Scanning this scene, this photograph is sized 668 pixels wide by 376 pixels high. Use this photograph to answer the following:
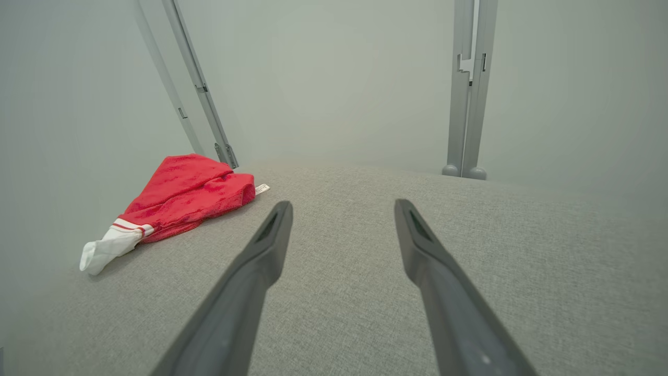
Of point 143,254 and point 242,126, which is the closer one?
point 143,254

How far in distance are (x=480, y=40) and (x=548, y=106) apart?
189 mm

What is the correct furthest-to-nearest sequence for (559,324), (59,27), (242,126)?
(242,126), (59,27), (559,324)

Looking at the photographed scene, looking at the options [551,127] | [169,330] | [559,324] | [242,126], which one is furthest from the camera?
[242,126]

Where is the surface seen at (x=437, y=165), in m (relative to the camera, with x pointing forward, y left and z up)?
(0.698, -0.282, 0.061)

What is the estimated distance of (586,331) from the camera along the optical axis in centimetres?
16.7

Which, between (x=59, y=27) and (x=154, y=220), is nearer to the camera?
(x=154, y=220)

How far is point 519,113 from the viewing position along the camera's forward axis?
53.6 cm

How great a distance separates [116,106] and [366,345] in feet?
2.884

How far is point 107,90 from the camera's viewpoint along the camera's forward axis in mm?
677

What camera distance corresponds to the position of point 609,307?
0.177 meters

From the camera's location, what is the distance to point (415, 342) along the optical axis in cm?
18.4

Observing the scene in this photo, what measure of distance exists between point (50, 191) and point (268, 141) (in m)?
0.650

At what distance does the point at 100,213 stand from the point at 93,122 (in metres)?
0.251

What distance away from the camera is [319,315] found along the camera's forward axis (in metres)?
0.216

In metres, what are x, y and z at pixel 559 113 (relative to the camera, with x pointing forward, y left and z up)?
(0.499, -0.449, 0.150)

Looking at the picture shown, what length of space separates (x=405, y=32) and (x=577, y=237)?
53.3cm

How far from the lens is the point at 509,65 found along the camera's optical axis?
0.508 meters

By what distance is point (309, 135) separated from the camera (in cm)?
90.3

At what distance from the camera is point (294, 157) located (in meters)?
1.009

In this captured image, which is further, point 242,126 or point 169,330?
point 242,126

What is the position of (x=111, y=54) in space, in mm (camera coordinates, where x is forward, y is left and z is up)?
(669, 599, 364)

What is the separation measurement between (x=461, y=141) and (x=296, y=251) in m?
0.530
